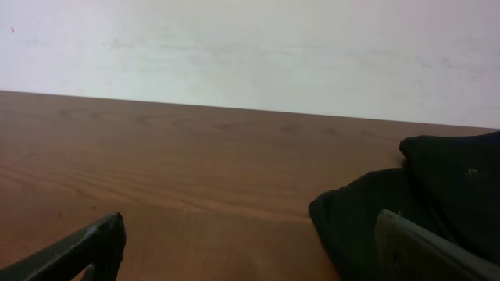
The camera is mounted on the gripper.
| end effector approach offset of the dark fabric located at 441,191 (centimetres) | 20.0 |
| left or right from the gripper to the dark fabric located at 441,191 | right |
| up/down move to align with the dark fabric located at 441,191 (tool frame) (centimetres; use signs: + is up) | -12.7 |
